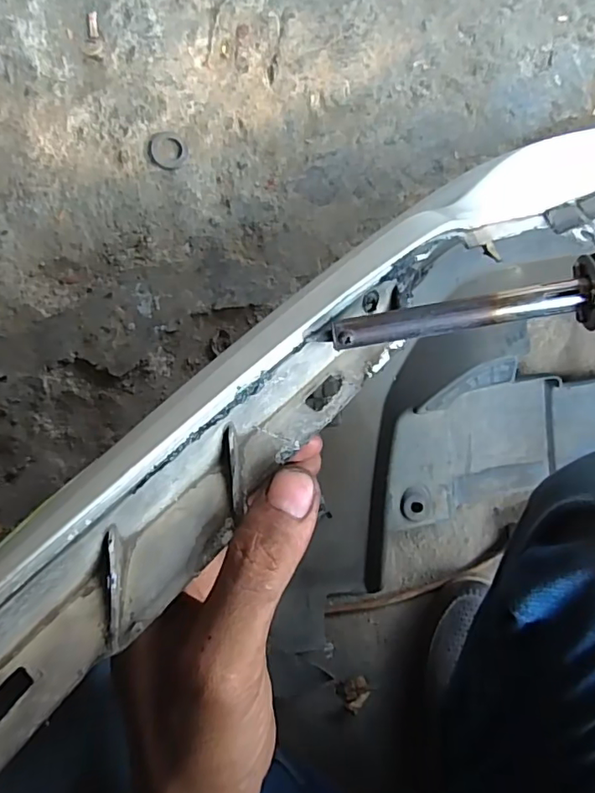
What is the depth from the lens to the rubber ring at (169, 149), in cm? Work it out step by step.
Edge pixels: (147, 151), (187, 151)
Real span across the line of sight ~ 4.8 cm
Span in the image = 187 - 147 = 40 px
Focal length ~ 540 px
Depth = focal length * real span / span in the image = 540 * 4.8 / 40 = 64.8 cm
